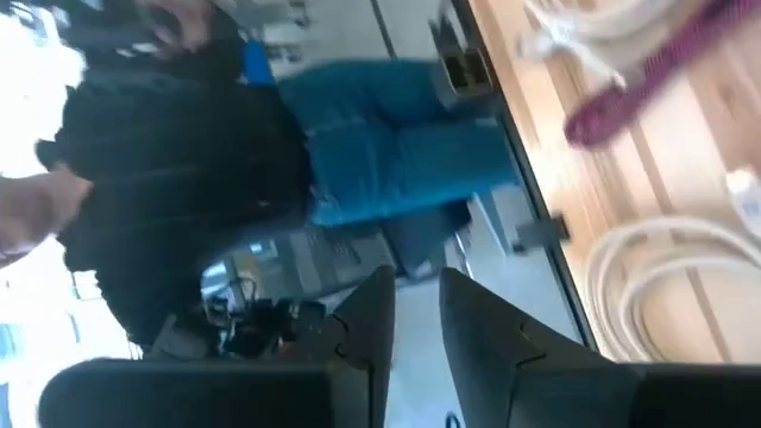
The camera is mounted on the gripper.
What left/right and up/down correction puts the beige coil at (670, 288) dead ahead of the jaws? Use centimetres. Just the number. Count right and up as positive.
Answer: (+19.3, -8.8)
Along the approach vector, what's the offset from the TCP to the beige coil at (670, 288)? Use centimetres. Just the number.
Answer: 14.0
